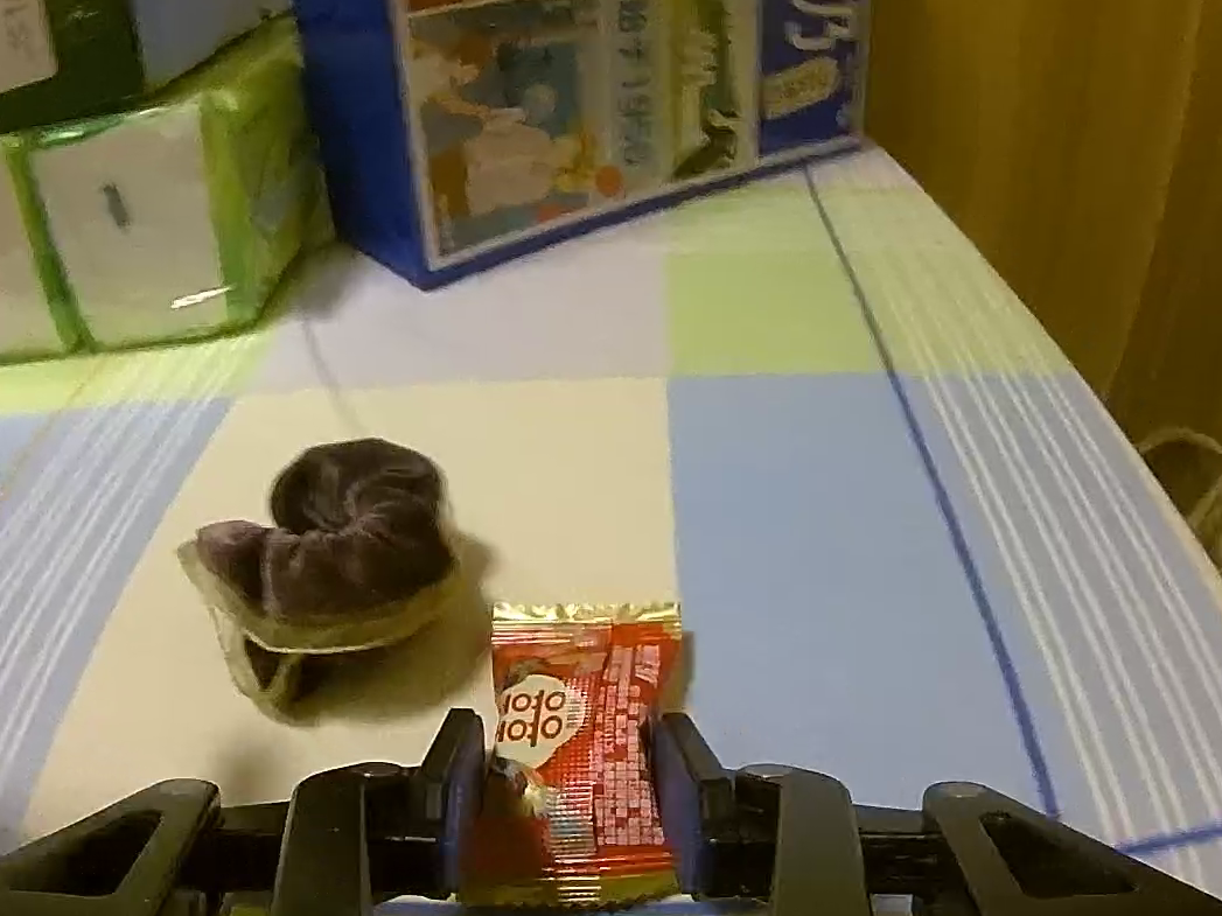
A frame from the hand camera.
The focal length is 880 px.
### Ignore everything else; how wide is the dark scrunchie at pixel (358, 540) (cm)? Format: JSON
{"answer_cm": 5.5}

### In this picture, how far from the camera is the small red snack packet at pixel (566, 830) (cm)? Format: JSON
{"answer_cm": 13.7}

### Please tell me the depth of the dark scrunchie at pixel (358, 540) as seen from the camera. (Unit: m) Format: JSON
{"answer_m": 0.179}

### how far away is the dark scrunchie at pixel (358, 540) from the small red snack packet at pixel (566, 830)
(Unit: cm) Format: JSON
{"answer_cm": 7.6}

